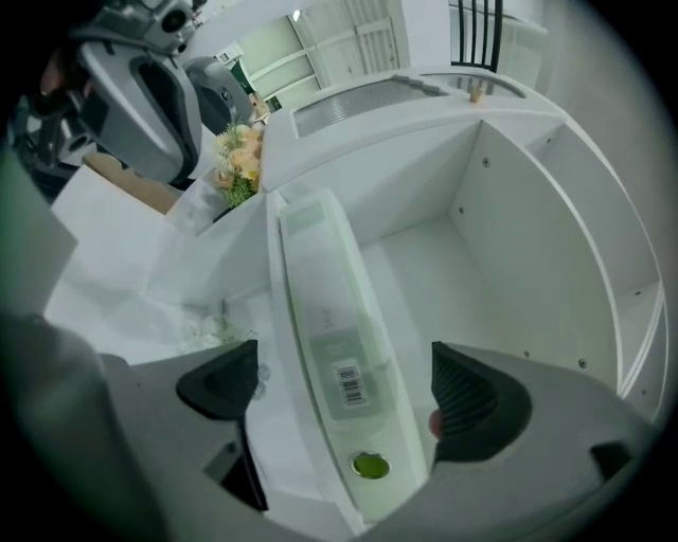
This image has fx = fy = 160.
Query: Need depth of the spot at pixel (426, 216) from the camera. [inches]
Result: 13.0 in.
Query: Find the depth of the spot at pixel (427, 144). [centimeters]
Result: The depth is 16.5 cm.
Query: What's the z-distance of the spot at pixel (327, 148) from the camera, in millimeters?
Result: It's 154 mm away.
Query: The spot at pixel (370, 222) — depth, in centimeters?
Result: Estimated at 30.2 cm.
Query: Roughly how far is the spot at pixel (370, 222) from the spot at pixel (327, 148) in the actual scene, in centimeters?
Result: It comes to 17.1 cm.
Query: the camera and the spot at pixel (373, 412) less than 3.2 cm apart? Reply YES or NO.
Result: NO
